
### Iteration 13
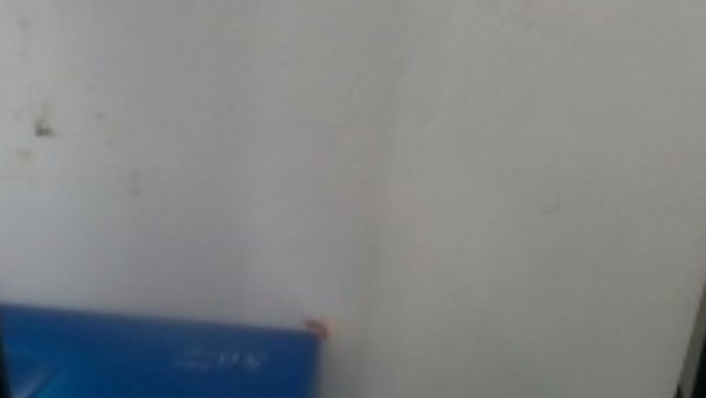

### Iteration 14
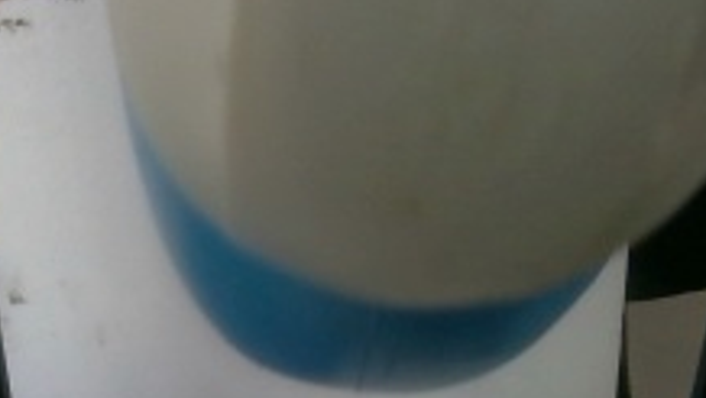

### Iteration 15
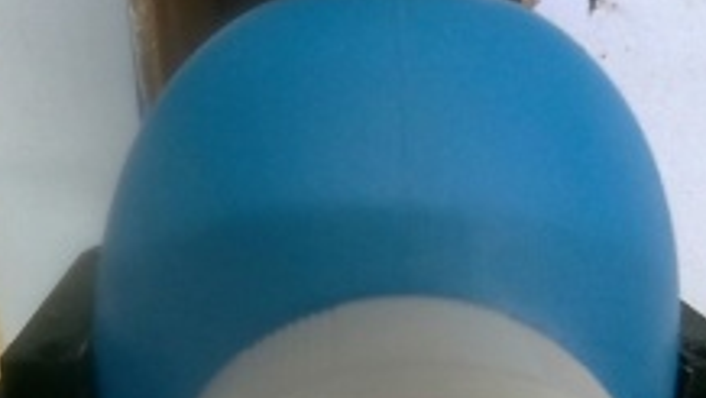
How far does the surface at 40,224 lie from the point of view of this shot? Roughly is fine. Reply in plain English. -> Along the camera's viewing axis, the surface at 40,224 is 35 centimeters out.
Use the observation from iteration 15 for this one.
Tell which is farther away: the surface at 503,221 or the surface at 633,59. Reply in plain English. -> Of the pair the surface at 503,221 and the surface at 633,59, the one farther out is the surface at 633,59.
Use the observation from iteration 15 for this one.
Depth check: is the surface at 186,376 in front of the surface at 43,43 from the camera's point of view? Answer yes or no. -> Yes
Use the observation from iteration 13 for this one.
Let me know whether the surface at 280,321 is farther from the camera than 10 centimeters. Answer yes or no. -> Yes
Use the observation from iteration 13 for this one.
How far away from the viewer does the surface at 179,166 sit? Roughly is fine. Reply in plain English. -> As far as I can tell, the surface at 179,166 is 27 centimeters from the camera.
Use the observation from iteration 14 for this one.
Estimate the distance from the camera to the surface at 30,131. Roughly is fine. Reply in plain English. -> In camera coordinates, the surface at 30,131 has a depth of 27 centimeters.
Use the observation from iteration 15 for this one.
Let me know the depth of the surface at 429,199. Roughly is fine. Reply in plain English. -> The depth of the surface at 429,199 is 8 centimeters.
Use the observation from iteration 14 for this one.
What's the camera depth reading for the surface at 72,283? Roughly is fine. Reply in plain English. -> The estimated depth of the surface at 72,283 from the camera is 29 centimeters.
